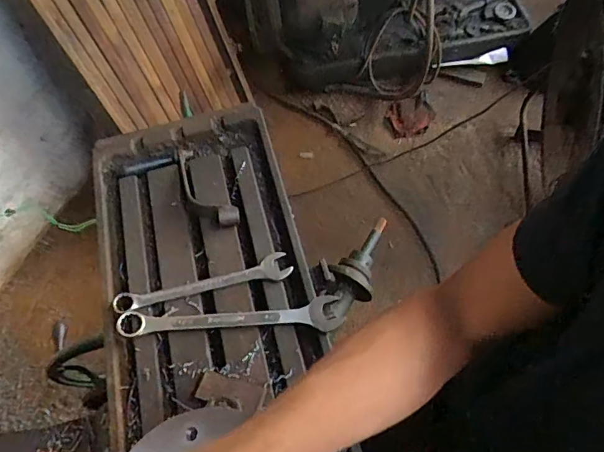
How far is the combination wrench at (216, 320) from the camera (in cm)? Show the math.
Edges: (117, 322), (345, 316)
Actual size across the view ≈ 28.1 cm
Size in the image = √((345 - 117)² + (322 - 316)²) = 228 px
Focal length ≈ 480 px
Depth = focal length · actual size / size in the image = 480 · 28.1 / 228 = 59.2 cm
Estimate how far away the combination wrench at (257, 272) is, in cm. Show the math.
Edges: (115, 313), (292, 266)
Actual size across the view ≈ 23.4 cm
Size in the image = √((292 - 115)² + (313 - 266)²) = 183 px
Depth = focal length · actual size / size in the image = 480 · 23.4 / 183 = 61.4 cm
